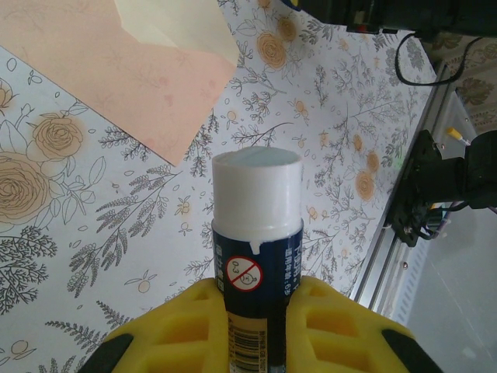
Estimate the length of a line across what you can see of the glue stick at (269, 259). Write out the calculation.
Actual size ≈ 2.2 cm
Edges: (215, 259), (300, 259)
Size in pixels = 300 − 215 = 85 px
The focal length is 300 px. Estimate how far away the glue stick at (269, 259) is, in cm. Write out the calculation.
Depth = focal length × actual size ÷ size in pixels = 300 × 2.2 ÷ 85 = 7.8 cm
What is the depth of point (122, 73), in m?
0.219
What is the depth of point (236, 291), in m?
0.077
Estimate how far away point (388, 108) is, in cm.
45.0
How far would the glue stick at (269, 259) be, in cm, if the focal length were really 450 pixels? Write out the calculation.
Depth = focal length × actual size ÷ size in pixels = 450 × 2.2 ÷ 85 = 11.6 cm
